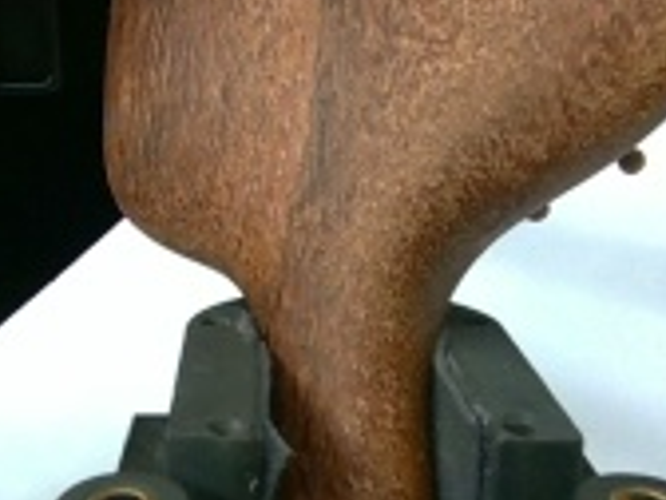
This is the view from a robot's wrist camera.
camera to the surface at x=164, y=291 distance pls
A rough figure will do.
45 cm
Estimate the true distance between the surface at x=382, y=57 and the surface at x=430, y=240. A rough figure will do.
2 cm
What depth does the camera see the surface at x=382, y=57 at? A rough figure will do.
9 cm
For my depth test, please say which of the surface at x=227, y=61 and the surface at x=620, y=255 is the farther object.
the surface at x=620, y=255
Tell me the distance between the surface at x=620, y=255 and the surface at x=545, y=426. A rough figure will do.
27 cm
The surface at x=545, y=426 — depth? A rough figure will do.
7 cm
Is the surface at x=338, y=450 more distant from the camera than 21 cm? Reply YES or NO.
NO
